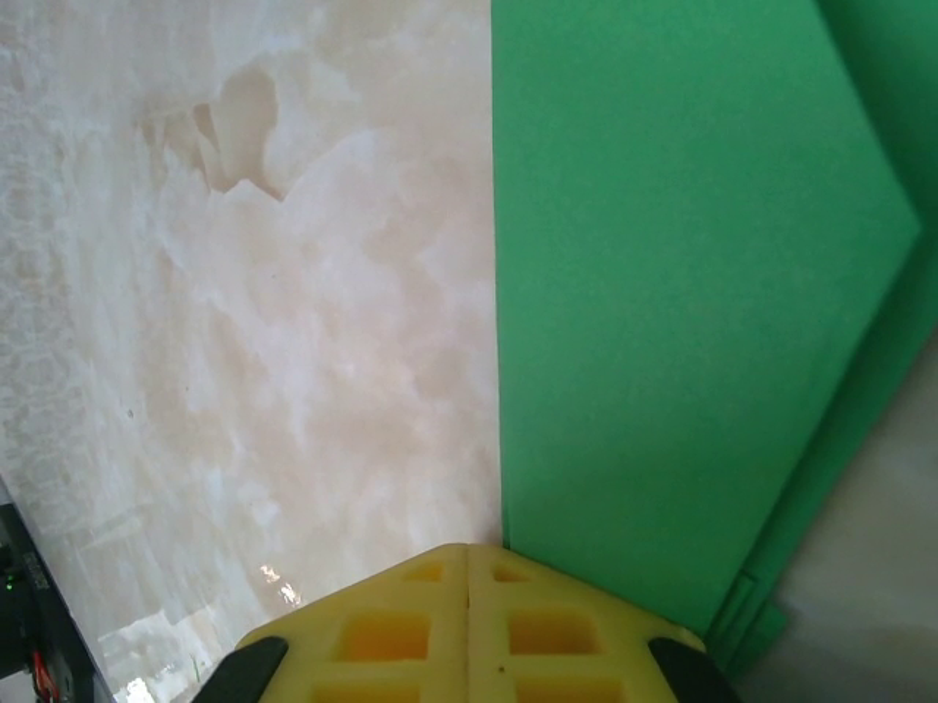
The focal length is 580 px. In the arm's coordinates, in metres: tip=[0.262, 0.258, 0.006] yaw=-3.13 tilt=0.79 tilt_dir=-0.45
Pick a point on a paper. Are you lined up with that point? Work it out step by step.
Paper: at (674, 293)
Going straight down, the gripper lands at: (473, 575)
Gap right in the picture ≈ 0.033 m
Gap up in the picture ≈ 0.046 m
Picture right, in the arm's axes = (cos(yaw), sin(yaw)) = (cos(-3.13), sin(-3.13)) = (-1.000, -0.012)
Picture up, in the arm's axes = (-sin(yaw), cos(yaw)) = (0.012, -1.000)
Move = gap right × picture right + gap up × picture up = 0.033 × (-1.000, -0.012) + 0.046 × (0.012, -1.000) = (-0.032, -0.046) m
Goal = tip + move = (0.262, 0.258) + (-0.032, -0.046) = (0.230, 0.212) m
Distance to move = √((-0.032)² + (-0.046)²) = 0.056 m
Lined up (within 0.02 m)? 0.056 ≥ 0.02, so no
